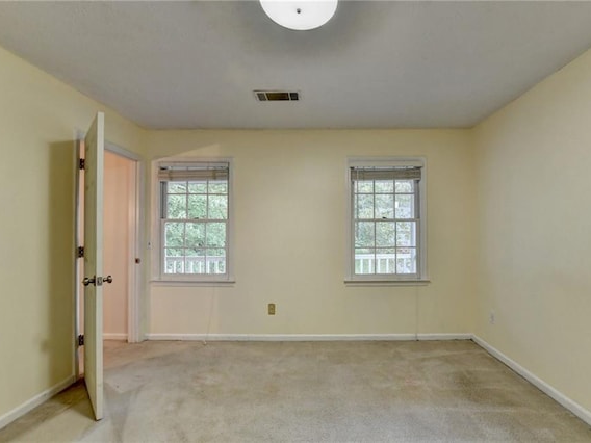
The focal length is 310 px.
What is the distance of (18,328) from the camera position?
6.92ft

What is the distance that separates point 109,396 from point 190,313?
1.26 metres

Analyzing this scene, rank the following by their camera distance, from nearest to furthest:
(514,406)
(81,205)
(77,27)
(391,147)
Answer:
(77,27), (514,406), (81,205), (391,147)

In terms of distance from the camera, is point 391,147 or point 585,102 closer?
point 585,102

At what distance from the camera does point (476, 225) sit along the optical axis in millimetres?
3418

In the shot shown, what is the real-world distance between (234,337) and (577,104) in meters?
3.63

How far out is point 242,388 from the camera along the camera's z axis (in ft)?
8.11

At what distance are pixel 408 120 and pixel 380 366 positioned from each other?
243 centimetres

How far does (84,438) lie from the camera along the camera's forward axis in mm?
1899

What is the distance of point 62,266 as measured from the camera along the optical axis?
2445 millimetres

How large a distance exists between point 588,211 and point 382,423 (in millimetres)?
1894

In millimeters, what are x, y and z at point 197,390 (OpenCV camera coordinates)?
(-755, 1304, 2445)

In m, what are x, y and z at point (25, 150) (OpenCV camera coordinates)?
(-1.81, -0.48, 2.17)

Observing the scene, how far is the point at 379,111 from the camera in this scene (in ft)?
9.77

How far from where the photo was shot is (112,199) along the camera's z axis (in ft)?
11.8

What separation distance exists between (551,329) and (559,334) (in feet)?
0.24

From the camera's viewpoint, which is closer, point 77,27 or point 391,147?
point 77,27

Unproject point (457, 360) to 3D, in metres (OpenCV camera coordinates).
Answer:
(1.53, 1.31, 2.92)

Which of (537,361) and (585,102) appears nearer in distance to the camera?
(585,102)

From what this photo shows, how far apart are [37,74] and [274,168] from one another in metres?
2.09

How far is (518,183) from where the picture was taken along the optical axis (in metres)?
2.67

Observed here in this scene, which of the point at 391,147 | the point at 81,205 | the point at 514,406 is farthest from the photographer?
the point at 391,147

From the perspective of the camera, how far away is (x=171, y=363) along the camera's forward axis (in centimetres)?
296
